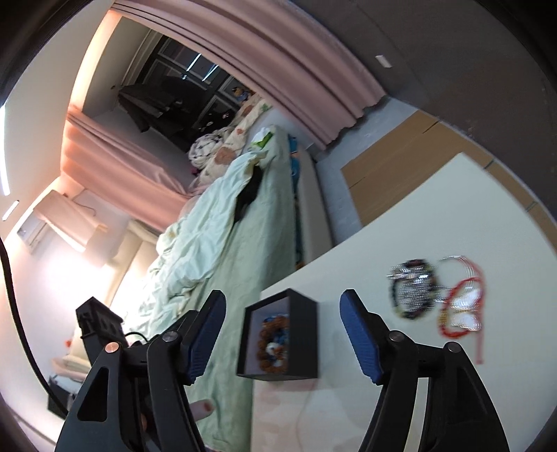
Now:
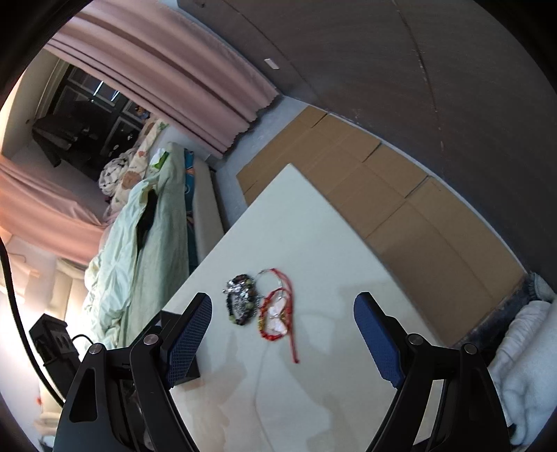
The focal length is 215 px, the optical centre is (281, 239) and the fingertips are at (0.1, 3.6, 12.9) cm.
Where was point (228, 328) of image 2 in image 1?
[390, 321]
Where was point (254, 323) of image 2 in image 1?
[431, 317]
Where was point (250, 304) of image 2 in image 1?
[429, 294]
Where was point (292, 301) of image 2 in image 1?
[483, 295]
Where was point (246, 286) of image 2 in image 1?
[425, 272]
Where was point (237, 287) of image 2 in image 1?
[411, 273]
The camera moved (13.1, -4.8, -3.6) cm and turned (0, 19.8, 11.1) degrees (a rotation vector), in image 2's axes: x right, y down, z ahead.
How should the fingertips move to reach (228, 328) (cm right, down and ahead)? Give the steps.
Same point in image 1: (390, 321)
Lens distortion: too large to triangulate
Estimated depth ≈ 27.4 cm
Right of the camera ≈ -7.4 cm
Down from the camera ≈ 12.3 cm
From the fingertips = (right, down, depth) - fingertips = (-7.4, 12.3, 27.4) - (0.1, 3.6, 12.9) = (-7.5, 8.7, 14.5) cm
If I closed now, would that point be between the fingertips? no
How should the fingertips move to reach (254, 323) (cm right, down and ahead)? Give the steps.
Same point in image 1: (431, 317)
Lens distortion: too large to triangulate
Estimated depth ≈ 24.8 cm
Right of the camera ≈ -3.3 cm
Down from the camera ≈ 10.2 cm
From the fingertips = (right, down, depth) - fingertips = (-3.3, 10.2, 24.8) - (0.1, 3.6, 12.9) = (-3.4, 6.6, 11.9) cm
If I closed now, would that point be between the fingertips? no
